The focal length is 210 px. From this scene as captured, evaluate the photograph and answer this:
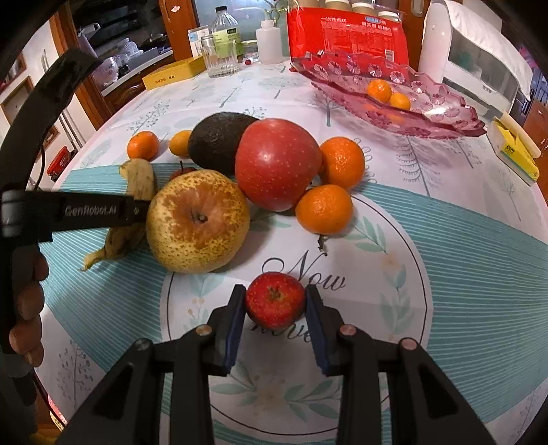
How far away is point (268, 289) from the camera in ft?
0.342

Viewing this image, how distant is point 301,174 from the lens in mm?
122

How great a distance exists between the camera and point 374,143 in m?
0.205

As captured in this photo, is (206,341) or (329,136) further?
(329,136)

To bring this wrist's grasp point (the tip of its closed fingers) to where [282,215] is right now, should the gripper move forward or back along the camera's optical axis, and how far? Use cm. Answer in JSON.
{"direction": "forward", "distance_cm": 3.5}

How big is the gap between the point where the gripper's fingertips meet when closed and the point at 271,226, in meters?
0.053

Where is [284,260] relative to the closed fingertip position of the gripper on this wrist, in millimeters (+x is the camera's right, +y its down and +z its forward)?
(6, -19, 17)

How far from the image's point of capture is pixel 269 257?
14.8 cm

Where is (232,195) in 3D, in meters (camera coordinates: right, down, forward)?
(-0.025, -0.024, 0.121)

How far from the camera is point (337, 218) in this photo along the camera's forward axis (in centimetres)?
12.7

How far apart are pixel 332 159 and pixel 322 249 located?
0.068 metres

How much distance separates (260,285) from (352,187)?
104mm

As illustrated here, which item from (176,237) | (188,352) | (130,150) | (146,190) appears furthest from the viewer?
(130,150)

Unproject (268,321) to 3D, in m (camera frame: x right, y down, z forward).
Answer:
(-0.003, 0.044, 0.101)

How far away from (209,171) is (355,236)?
0.114 m

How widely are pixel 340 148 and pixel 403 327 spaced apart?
5.41 inches

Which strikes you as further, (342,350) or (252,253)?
(252,253)

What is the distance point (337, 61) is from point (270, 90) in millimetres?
130

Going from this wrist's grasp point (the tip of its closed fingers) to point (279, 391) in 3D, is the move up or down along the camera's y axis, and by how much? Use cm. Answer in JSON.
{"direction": "down", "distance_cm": 6.0}

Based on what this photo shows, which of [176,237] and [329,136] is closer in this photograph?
[176,237]

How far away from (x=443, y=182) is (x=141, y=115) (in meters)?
0.524

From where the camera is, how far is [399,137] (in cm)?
21.2

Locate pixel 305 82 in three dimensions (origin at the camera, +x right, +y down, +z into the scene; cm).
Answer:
(5.7, -28.1, 30.7)

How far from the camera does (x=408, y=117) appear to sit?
128mm

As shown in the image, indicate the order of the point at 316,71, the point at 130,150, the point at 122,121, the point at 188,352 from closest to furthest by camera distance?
the point at 188,352, the point at 130,150, the point at 316,71, the point at 122,121

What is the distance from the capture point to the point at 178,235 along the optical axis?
103 millimetres

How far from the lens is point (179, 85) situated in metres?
0.383
